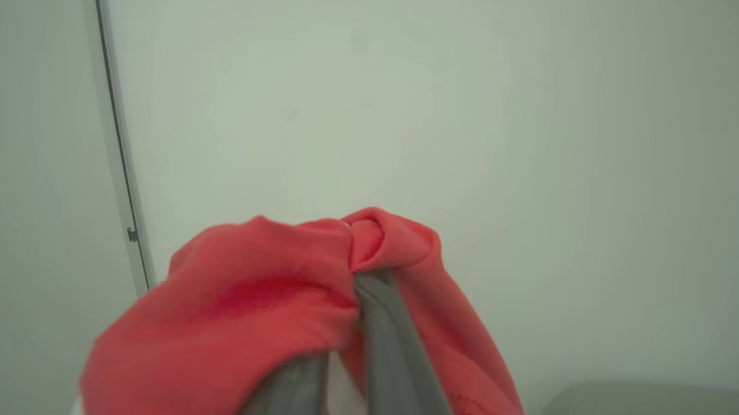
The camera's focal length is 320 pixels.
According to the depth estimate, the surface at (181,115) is 68.9 centimeters from the camera.
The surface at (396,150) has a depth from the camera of 53.8 centimeters.
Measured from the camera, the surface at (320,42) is 54.7 centimeters away.
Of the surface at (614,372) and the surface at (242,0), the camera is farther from the surface at (242,0).
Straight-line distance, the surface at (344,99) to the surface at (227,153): 29.3 centimeters.
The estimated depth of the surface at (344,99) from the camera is 55.4 centimeters.
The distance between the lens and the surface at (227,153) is 67.6 centimeters.
